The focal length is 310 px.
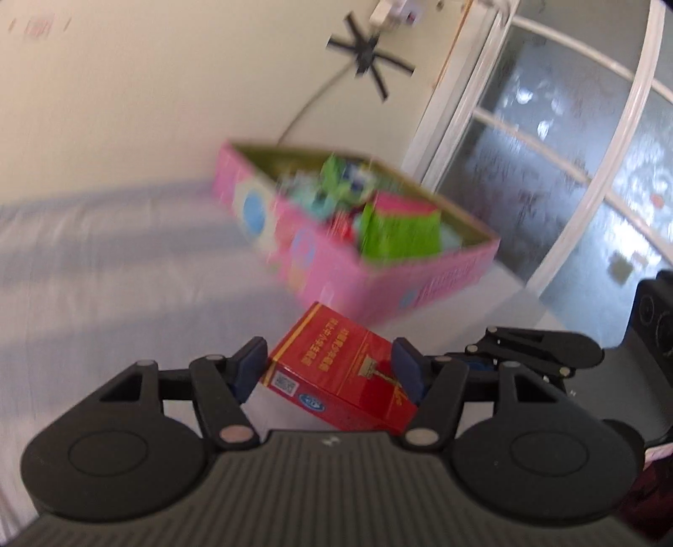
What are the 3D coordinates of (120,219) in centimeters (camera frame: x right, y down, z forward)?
(-22.1, -5.6, 27.6)

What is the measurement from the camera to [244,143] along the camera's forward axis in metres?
0.407

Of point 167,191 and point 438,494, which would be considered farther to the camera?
point 167,191

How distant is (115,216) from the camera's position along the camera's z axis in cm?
27.7

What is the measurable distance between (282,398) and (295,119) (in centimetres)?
42.1

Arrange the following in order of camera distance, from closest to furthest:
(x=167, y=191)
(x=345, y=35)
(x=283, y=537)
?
1. (x=283, y=537)
2. (x=167, y=191)
3. (x=345, y=35)

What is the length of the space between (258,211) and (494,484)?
0.974 feet

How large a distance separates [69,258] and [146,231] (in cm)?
8.8

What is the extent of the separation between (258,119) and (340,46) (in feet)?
0.588

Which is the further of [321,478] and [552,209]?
[552,209]

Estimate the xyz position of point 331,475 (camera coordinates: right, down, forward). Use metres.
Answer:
(0.000, 0.038, 0.051)

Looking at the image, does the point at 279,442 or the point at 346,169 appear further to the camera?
the point at 346,169

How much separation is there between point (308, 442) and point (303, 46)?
19.00 inches

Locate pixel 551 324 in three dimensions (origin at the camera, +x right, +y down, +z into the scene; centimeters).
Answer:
(35.9, 8.4, 41.1)

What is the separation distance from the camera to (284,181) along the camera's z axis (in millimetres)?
387

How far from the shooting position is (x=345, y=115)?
0.515 metres

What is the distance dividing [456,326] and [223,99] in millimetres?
407

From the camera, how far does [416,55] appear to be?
50.6cm

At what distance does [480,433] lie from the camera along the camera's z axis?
0.059 m

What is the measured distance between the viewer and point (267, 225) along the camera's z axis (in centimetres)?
29.4

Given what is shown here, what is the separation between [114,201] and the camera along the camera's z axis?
302 mm

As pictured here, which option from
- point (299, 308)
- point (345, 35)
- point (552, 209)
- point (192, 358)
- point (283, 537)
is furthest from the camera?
point (552, 209)

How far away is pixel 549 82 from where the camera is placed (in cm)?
44.8
